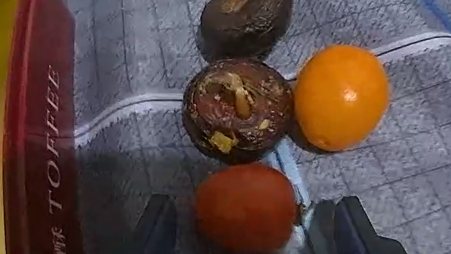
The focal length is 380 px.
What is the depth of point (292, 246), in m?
0.129
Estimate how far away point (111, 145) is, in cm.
14.5
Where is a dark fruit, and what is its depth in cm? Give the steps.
Location: (236, 105)
Opposite edges: (183, 111), (292, 111)
Size in pixels = 292 - 183 = 109 px
Real size ≈ 3.9 cm
Distance = focal length × real size / size in pixels = 380 × 3.9 / 109 = 13.6 cm
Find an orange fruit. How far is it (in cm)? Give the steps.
Location: (343, 86)
Opposite edges: (321, 50), (359, 141)
Size in pixels = √((359 - 321)² + (141 - 50)²) = 99 px
Real size ≈ 3.5 cm
Distance = focal length × real size / size in pixels = 380 × 3.5 / 99 = 13.4 cm
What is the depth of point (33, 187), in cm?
10.4
